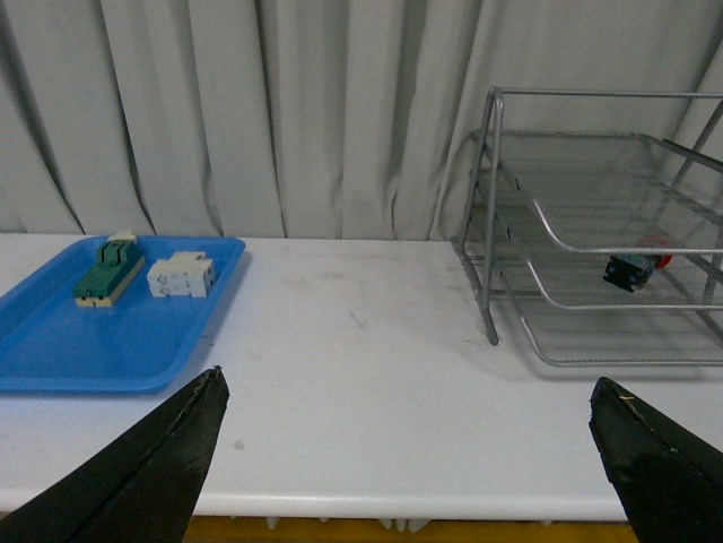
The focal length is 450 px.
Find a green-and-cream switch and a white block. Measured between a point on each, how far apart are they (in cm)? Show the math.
Green-and-cream switch: at (109, 272), depth ≈ 59.0 cm
White block: at (181, 275), depth ≈ 58.2 cm
Gap in the image plane ≈ 10.0 cm
Depth gap = 59.0 - 58.2 = 0.8 cm
Straight-line distance = √(gap in the image plane² + depth gap²) = √(10.0² + 0.8²) = 10.0 cm
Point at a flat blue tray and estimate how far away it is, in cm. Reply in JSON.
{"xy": [68, 345], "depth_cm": 51.4}
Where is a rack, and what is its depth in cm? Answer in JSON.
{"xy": [488, 215], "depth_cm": 53.2}
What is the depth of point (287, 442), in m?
0.400
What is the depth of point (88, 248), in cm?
67.7
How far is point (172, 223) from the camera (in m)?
0.742
